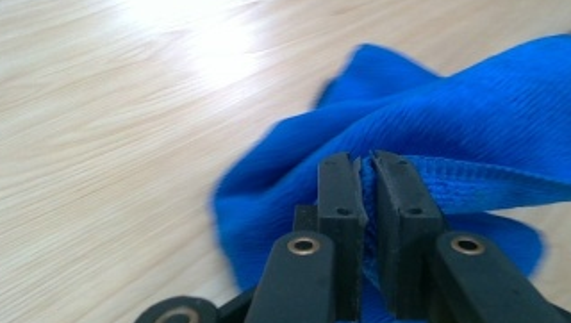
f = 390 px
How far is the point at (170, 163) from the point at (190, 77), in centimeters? 7.3 cm
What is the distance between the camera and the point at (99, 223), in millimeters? 192 mm
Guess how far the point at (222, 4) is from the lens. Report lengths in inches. 12.7 in
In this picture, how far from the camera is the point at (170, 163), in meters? 0.216 m
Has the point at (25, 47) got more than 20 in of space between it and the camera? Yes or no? No
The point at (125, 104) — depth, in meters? 0.246 m
